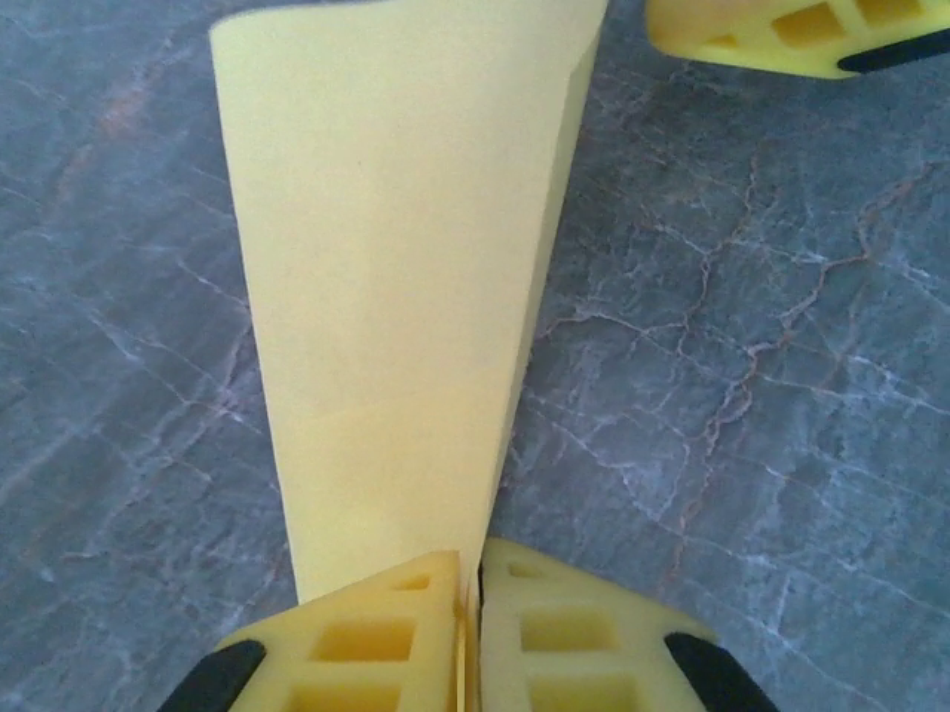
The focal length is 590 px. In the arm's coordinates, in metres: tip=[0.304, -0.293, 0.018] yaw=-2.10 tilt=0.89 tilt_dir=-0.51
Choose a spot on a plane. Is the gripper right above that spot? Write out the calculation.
Plane: pixel (401, 297)
Spot straight below the gripper: (476, 576)
Offset right in the image ~ -0.015 m
Offset up in the image ~ 0.051 m
Image right, in the arm's axes = (cos(yaw), sin(yaw)) = (cos(-2.10), sin(-2.10)) = (-0.505, -0.863)
Image up, in the arm's axes = (-sin(yaw), cos(yaw)) = (0.863, -0.505)
Move = offset right * image right + offset up * image up = -0.015 * (-0.505, -0.863) + 0.051 * (0.863, -0.505) = (0.052, -0.013) m
New position = tip + move = (0.304, -0.293) + (0.052, -0.013) = (0.356, -0.306) m
Length of the move = sqrt(0.052**2 + (-0.013)**2) = 0.054 m
Lined up (within 0.02 m)? 0.054 >= 0.02, so no
